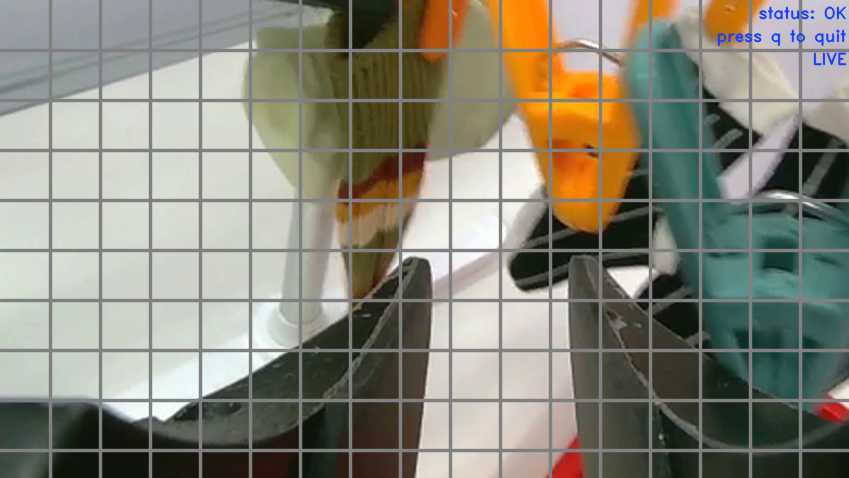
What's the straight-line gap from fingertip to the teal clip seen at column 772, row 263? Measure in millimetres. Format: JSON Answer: {"result_mm": 58}
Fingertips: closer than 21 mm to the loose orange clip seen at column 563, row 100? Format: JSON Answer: {"result": false}
